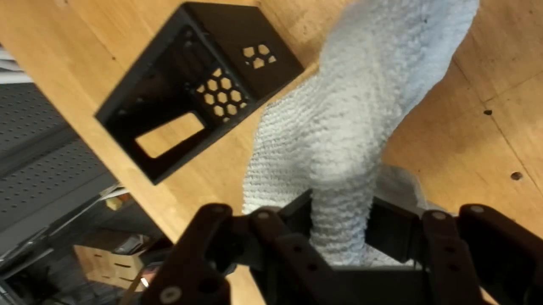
From the viewpoint of this photo, the point at <79, 238> is 202.5 cm away.
The point at <471, 26> sits 26.1 cm from the camera.
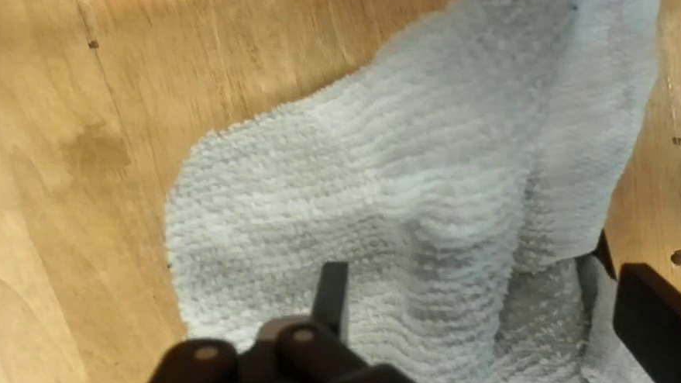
From the viewpoint of this photo, the point at <329, 379> is 9.9 cm away.
The point at <72, 146> sits 34.6 cm from the camera.
